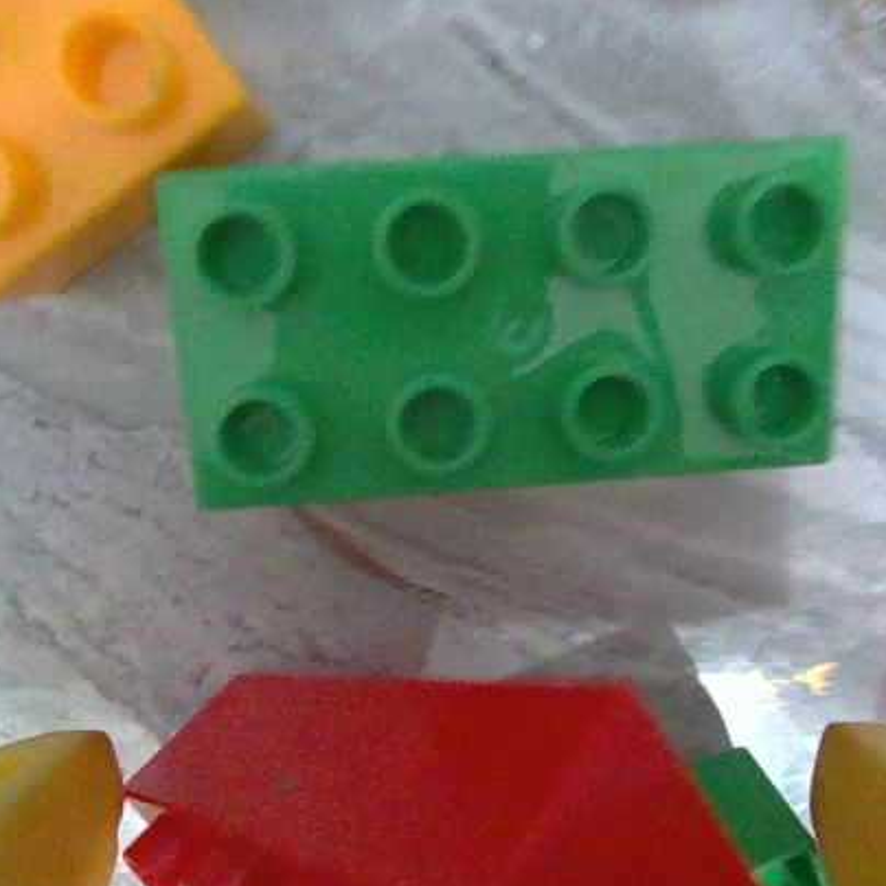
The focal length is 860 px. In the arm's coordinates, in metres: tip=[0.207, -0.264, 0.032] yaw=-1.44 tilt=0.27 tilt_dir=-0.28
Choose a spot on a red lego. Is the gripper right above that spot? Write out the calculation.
Red lego: at (358, 825)
Going straight down, the gripper lands at: (446, 700)
Gap right in the image ≈ -0.011 m
Gap up in the image ≈ 0.009 m (measured in the arm's xy plane; from this camera angle, the point appears below the landing spot)
Image right, in the arm's axes = (cos(yaw), sin(yaw)) = (cos(-1.44), sin(-1.44)) = (0.130, -0.991)
Image up, in the arm's axes = (-sin(yaw), cos(yaw)) = (0.991, 0.130)
Move = gap right × image right + gap up × image up = -0.011 × (0.130, -0.991) + 0.009 × (0.991, 0.130) = (0.007, 0.012) m
New position = tip + move = (0.207, -0.264) + (0.007, 0.012) = (0.214, -0.252) m
Length of the move = √(0.007² + 0.012²) = 0.014 m
Lined up (within 0.02 m)? 0.014 < 0.02, so yes
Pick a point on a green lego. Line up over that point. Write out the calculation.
Green lego: at (773, 841)
Going straight down, the gripper lands at: (446, 700)
Gap right in the image ≈ 0.036 m
Gap up in the image ≈ -0.011 m
Image right, in the arm's axes = (cos(yaw), sin(yaw)) = (cos(-1.44), sin(-1.44)) = (0.130, -0.991)
Image up, in the arm's axes = (-sin(yaw), cos(yaw)) = (0.991, 0.130)
Move = gap right × image right + gap up × image up = 0.036 × (0.130, -0.991) + (-0.011) × (0.991, 0.130) = (-0.006, -0.037) m
New position = tip + move = (0.207, -0.264) + (-0.006, -0.037) = (0.201, -0.301) m
Length of the move = √((-0.006)² + (-0.037)²) = 0.037 m
Already lined up (within 0.02 m)? 0.037 ≥ 0.02, so no
